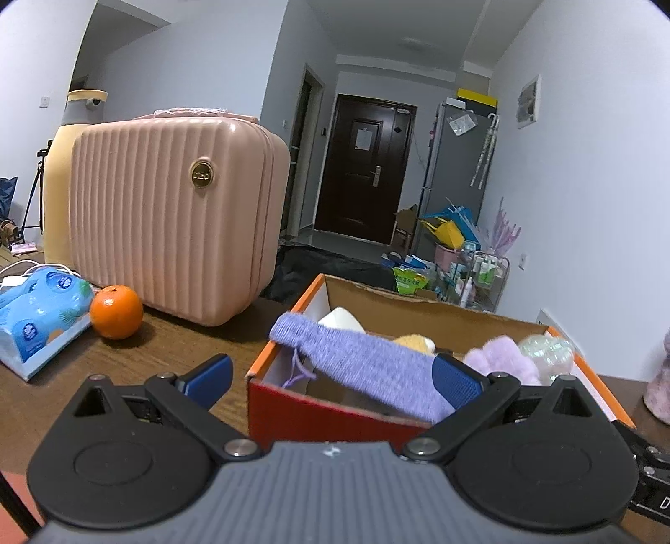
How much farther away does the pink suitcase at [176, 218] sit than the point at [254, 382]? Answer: Roughly 11.3 cm farther from the camera.
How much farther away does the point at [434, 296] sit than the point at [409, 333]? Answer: Roughly 174.5 cm farther from the camera.
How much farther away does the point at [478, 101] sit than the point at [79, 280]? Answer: Roughly 210.8 cm farther from the camera.
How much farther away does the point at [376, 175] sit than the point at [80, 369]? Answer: Roughly 414.4 cm farther from the camera.
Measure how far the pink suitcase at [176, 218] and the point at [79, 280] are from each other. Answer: They're about 14.0 cm apart.
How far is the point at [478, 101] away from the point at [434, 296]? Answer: Just about 191.8 cm.
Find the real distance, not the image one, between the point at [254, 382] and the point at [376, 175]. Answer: roughly 452.1 cm
